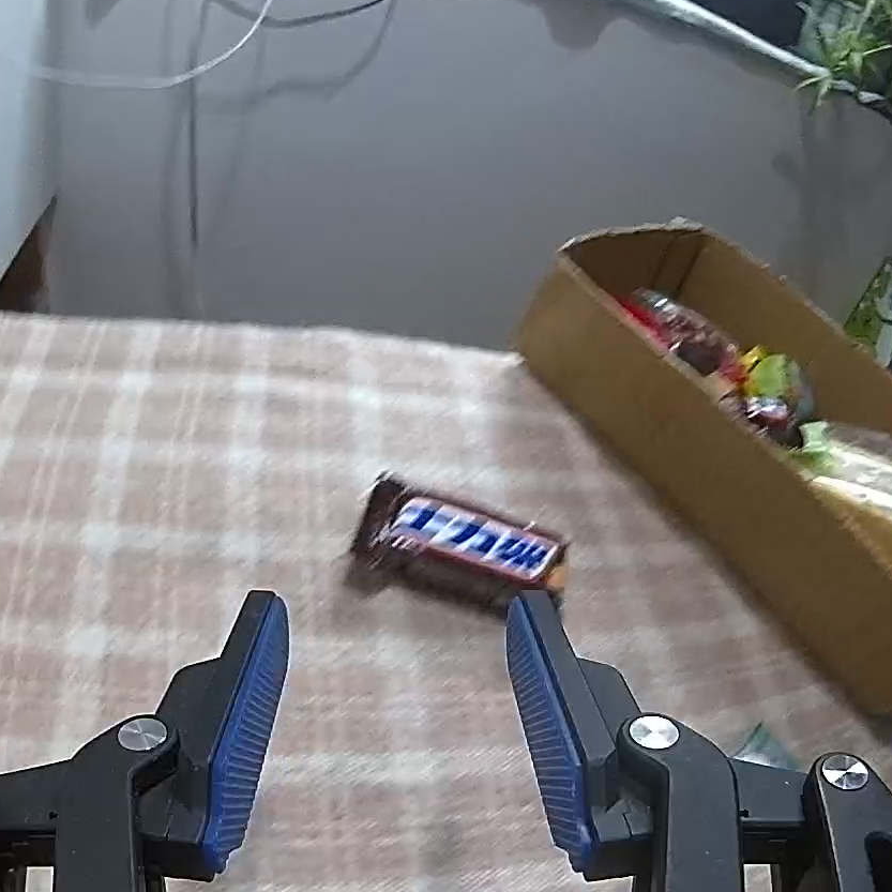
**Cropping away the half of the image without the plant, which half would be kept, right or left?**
Right.

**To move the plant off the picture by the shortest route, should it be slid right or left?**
Right.

